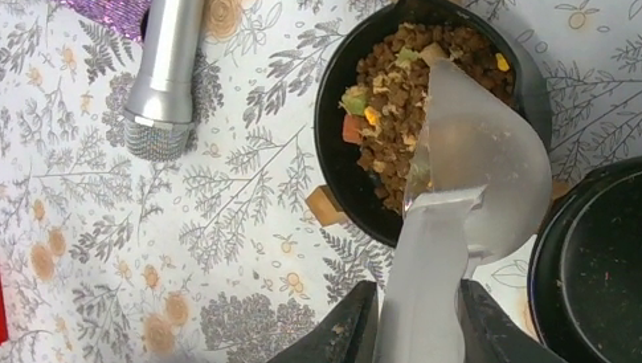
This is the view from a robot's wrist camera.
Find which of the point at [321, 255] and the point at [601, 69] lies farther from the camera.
The point at [321, 255].

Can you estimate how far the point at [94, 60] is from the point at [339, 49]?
12.1 inches.

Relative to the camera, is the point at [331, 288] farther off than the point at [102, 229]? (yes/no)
No.

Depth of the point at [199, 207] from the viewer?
18.9 inches.

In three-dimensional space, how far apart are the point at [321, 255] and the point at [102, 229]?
10.0 inches.

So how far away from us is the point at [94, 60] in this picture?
21.2 inches.

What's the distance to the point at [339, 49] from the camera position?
12.3 inches.

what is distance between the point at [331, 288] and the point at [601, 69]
9.0 inches.

